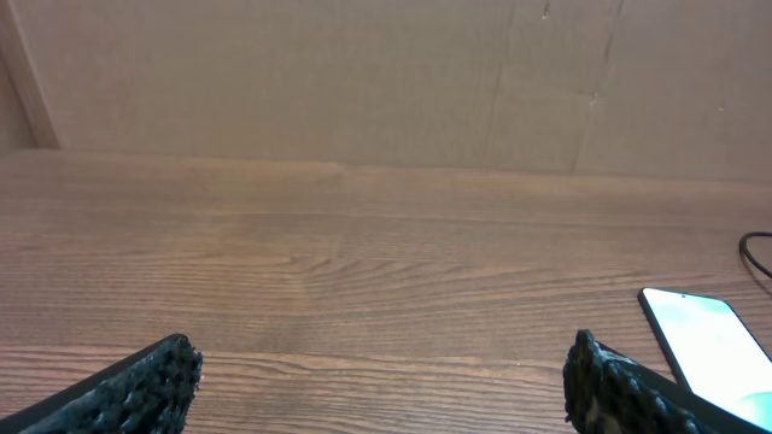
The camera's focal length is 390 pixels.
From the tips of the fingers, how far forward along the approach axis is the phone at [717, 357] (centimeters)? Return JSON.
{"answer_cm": 15.6}
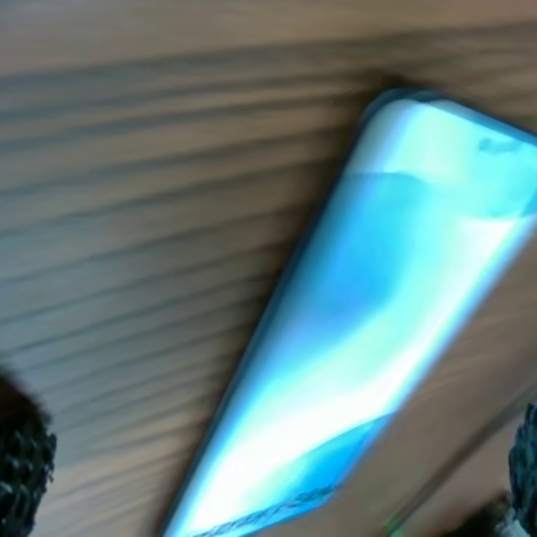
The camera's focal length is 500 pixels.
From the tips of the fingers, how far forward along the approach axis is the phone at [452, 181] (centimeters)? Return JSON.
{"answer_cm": 3.5}
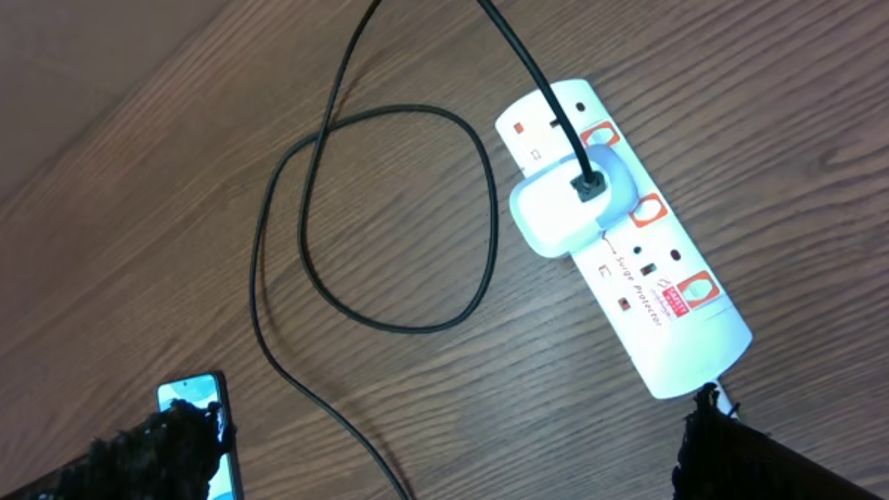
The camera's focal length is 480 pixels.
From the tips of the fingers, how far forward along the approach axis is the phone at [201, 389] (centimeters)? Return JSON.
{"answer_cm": 25.9}
